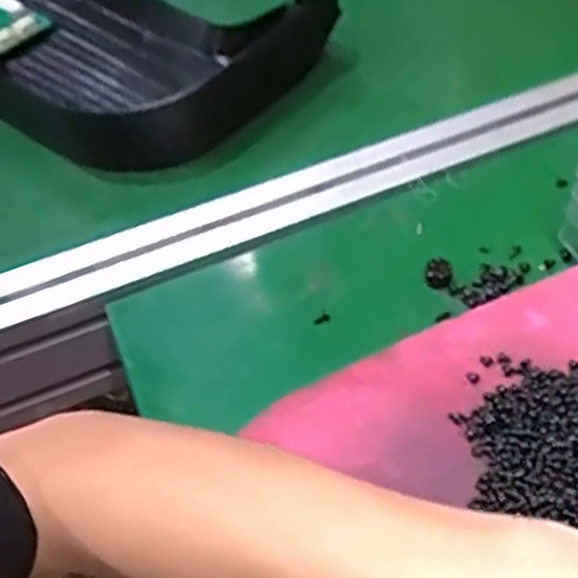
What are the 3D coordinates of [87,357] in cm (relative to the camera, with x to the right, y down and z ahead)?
(-11.8, 4.2, 48.7)

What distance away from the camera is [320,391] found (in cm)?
37.5

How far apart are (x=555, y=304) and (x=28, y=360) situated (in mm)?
296

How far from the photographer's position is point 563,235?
414 millimetres

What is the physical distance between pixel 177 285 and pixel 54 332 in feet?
0.254

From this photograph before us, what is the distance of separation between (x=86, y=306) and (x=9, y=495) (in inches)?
7.27

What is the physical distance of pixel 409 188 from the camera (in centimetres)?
46.1

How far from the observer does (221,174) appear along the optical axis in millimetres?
506

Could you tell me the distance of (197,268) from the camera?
0.457 metres

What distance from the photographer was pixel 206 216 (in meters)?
0.483

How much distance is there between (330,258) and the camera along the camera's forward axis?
17.74 inches

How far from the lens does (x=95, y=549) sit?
0.282 m

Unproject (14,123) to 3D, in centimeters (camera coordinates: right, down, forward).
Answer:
(-18.8, -11.1, 60.0)

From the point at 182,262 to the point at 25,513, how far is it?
0.212m

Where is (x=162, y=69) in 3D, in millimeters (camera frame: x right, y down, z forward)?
(-87, -151, 606)

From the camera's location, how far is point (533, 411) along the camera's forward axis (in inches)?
13.52

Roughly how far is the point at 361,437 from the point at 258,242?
15.1 cm

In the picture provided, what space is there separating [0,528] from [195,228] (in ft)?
0.778
